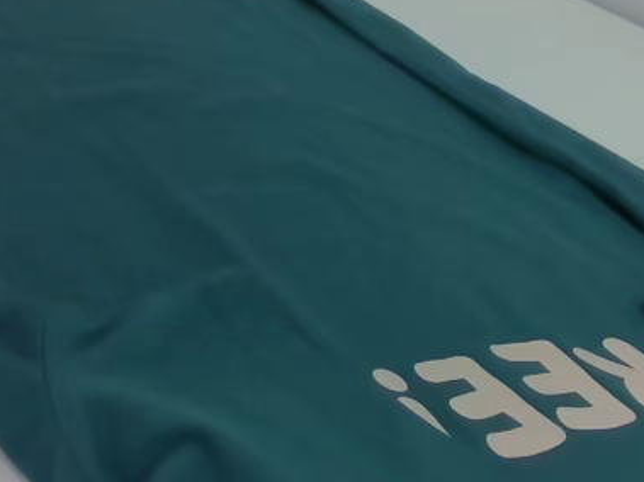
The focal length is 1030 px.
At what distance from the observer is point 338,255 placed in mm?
440

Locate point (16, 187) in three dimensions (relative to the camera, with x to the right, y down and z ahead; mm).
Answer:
(-124, -22, 420)

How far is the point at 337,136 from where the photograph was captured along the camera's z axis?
569 mm

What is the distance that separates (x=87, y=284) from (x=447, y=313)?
5.68 inches

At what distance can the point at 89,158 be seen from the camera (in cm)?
46.2

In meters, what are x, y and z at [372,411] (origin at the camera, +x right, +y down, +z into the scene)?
(0.017, 0.057, 0.341)

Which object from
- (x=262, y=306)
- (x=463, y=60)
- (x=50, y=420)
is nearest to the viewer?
(x=50, y=420)

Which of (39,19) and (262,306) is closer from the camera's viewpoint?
(262,306)

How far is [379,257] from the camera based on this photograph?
0.449 metres

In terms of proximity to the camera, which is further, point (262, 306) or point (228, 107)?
point (228, 107)

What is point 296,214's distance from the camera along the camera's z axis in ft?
1.530

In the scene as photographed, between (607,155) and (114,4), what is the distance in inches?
12.59

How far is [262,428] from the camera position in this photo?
0.318 m

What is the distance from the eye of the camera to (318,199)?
488mm

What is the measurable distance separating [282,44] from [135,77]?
0.487 feet

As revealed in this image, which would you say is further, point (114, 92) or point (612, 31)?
point (612, 31)

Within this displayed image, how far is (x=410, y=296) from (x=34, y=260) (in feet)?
0.492

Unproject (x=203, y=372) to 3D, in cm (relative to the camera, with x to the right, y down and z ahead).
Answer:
(-3.9, 4.3, 33.8)

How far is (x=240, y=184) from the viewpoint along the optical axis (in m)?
0.480

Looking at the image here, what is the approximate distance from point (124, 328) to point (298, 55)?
0.366 metres

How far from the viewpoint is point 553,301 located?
45.2 centimetres

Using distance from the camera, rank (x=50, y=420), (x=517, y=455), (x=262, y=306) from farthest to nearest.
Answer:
(x=262, y=306) > (x=517, y=455) > (x=50, y=420)
